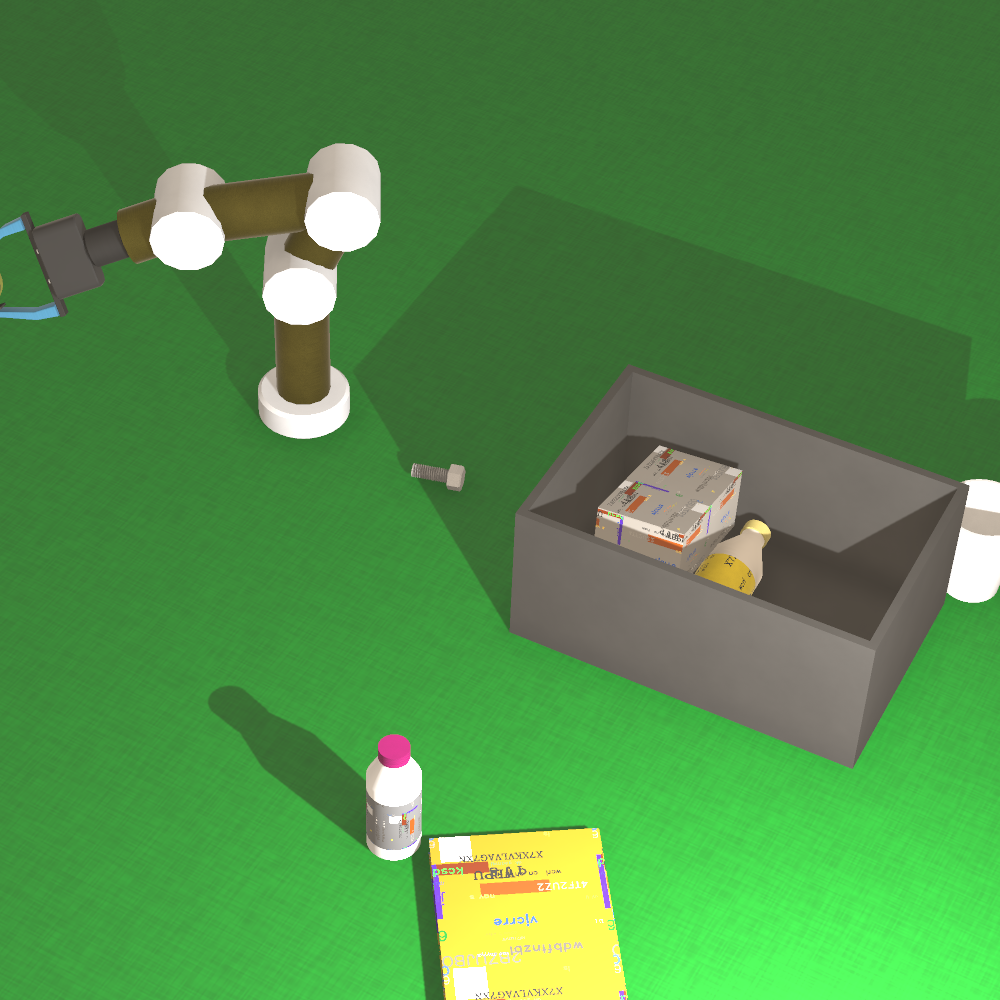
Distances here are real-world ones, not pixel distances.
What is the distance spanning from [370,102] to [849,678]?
122.2 cm

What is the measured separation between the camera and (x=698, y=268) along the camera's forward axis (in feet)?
10.049

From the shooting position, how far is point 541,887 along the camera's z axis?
234.9 centimetres

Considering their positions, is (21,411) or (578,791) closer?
(578,791)

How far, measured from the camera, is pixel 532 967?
228.3 cm

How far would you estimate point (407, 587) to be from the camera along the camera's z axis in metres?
2.656

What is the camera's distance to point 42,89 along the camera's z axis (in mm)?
3292

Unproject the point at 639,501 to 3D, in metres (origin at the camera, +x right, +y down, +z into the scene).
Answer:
(0.141, 0.002, 2.570)

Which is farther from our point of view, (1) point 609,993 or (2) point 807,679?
(2) point 807,679

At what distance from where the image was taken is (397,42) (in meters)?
3.397

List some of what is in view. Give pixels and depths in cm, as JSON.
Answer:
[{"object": "cup", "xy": [978, 545], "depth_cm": 259.4}, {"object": "bolt", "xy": [441, 474], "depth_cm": 275.9}]

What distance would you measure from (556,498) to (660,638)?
0.598ft

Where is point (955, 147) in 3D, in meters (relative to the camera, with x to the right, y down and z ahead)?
(0.586, -0.454, 3.262)

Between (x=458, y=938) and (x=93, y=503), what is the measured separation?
0.707 meters

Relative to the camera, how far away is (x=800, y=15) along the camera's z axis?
3.477 m

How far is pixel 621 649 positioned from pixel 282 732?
1.144 ft

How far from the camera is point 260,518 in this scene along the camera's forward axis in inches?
107.25

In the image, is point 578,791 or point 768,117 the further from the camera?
point 768,117
